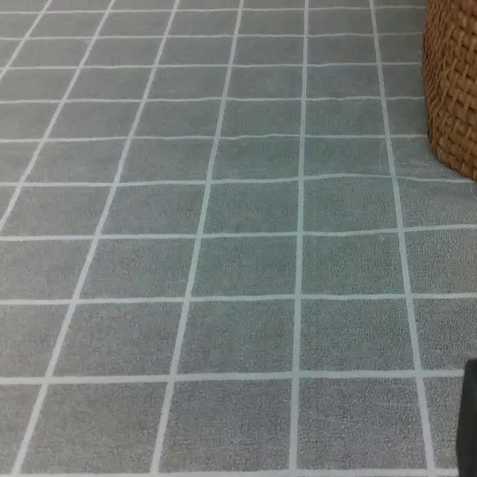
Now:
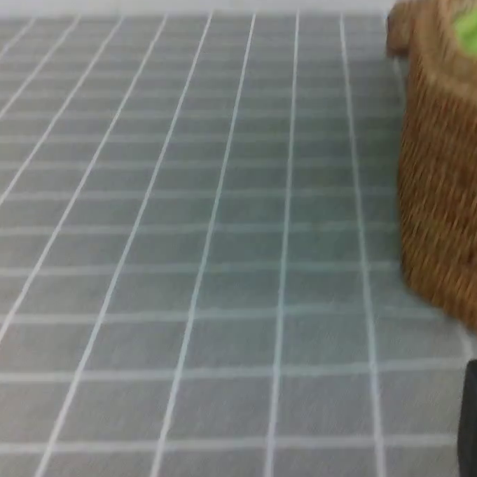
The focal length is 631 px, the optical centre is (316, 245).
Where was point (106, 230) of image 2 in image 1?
[116, 101]
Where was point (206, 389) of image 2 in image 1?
[229, 250]
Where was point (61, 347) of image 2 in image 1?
[77, 211]
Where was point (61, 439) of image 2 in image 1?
[85, 294]
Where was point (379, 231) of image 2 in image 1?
[402, 102]
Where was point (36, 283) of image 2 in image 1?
[46, 151]
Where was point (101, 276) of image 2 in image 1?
[113, 144]
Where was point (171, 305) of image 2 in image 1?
[188, 171]
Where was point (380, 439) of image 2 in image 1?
[410, 296]
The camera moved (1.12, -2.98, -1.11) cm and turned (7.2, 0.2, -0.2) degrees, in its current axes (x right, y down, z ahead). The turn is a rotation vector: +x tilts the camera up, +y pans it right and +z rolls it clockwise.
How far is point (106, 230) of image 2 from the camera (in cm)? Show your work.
Same point in image 1: (116, 101)
Lens distortion: small
Corrected for the turn = (116, 101) rotated by (-7.2, -0.2, 0.2) degrees = (118, 182)
Disparity in y = 182 − 230 = -48 px
Pixels from centre = 182 − 245 = -63 px
Depth = (focal length × move down − pixels from centre × move ahead) / disparity = (631 × (-2.98) − (-63) × (-1.11)) / (-48) = (-1880.38 − 69.93) / (-48) = -1950.31 / (-48) = 40.6 cm
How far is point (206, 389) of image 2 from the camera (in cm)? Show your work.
Same point in image 1: (229, 250)
Lens distortion: small
Corrected for the turn = (229, 250) rotated by (-7.2, -0.2, 0.2) degrees = (226, 330)
Disparity in y = 330 − 389 = -59 px
Pixels from centre = 330 − 245 = 85 px
Depth = (focal length × move down − pixels from centre × move ahead) / disparity = (631 × (-2.98) − 85 × (-1.11)) / (-59) = (-1880.38 − (-94.35)) / (-59) = -1786.03 / (-59) = 30.3 cm
